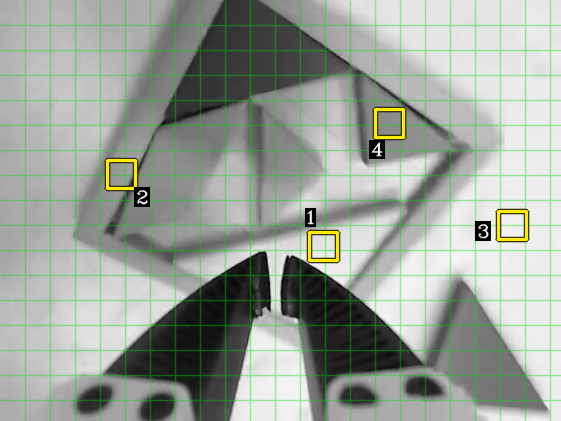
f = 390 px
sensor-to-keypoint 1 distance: 171mm.
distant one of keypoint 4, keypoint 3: Keypoint 3.
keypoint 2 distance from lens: 153mm.
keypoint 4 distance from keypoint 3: 76mm.
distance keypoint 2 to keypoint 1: 87mm.
